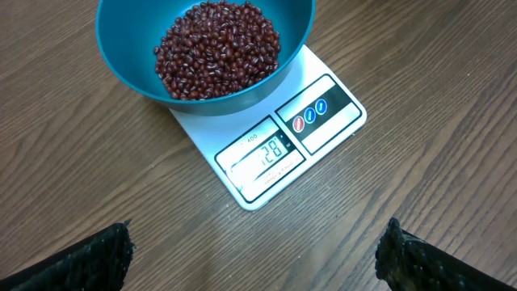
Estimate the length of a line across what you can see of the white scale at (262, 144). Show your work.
True span ≈ 15.1 cm
Opposite edges: (209, 163), (332, 72)
Apparent span = sqrt((332 - 209)^2 + (163 - 72)^2) = 153 px
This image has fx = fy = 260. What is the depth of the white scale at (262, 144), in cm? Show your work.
Distance = focal length * true span / apparent span = 260 * 15.1 / 153 = 25.7 cm
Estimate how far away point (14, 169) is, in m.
0.276
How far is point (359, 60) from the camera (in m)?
0.292
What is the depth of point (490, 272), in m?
0.221
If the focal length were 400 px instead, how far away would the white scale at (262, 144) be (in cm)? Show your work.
Distance = focal length * true span / apparent span = 400 * 15.1 / 153 = 39.5 cm
